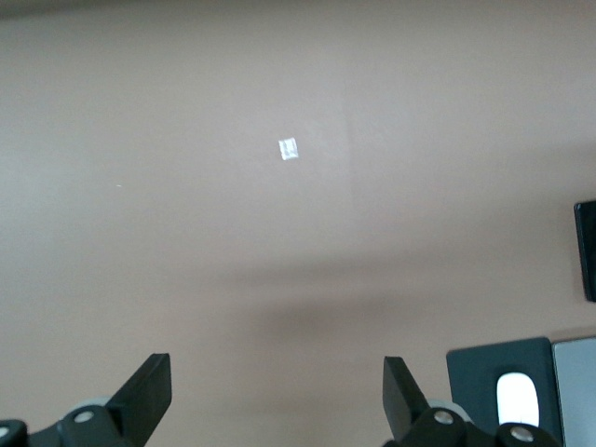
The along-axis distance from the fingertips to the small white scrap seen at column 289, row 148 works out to 16 in.
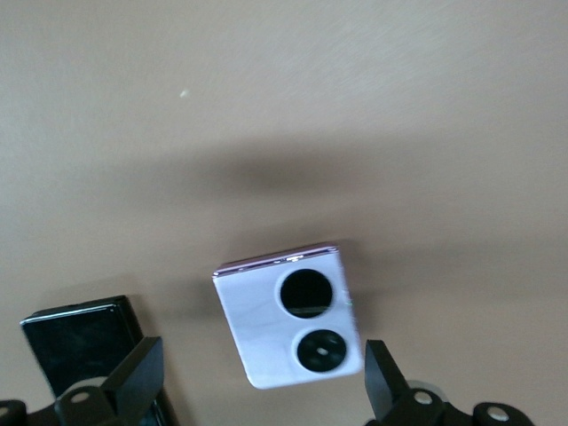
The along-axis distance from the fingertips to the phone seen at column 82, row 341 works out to 2 in.
